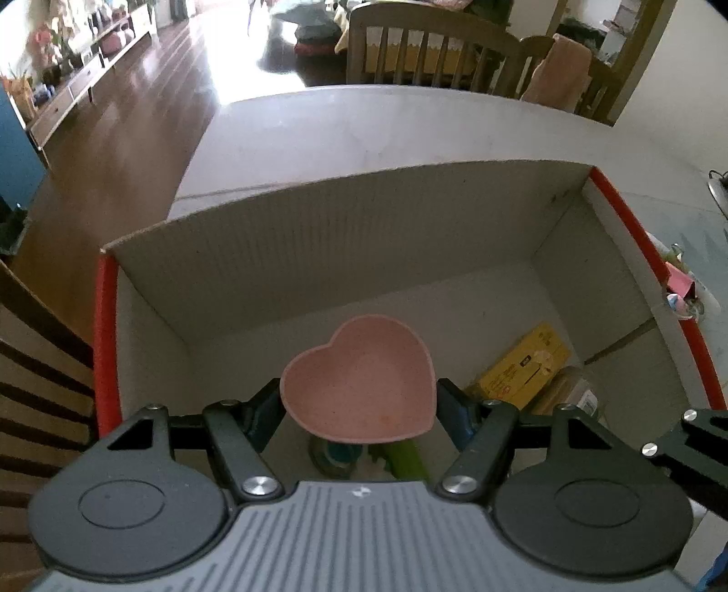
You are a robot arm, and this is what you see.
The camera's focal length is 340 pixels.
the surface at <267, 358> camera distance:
20.7 centimeters
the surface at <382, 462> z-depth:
17.4 centimeters
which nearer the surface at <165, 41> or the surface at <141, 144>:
the surface at <141, 144>
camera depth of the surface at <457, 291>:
24.1 centimeters
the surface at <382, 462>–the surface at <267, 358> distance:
9.4 centimeters
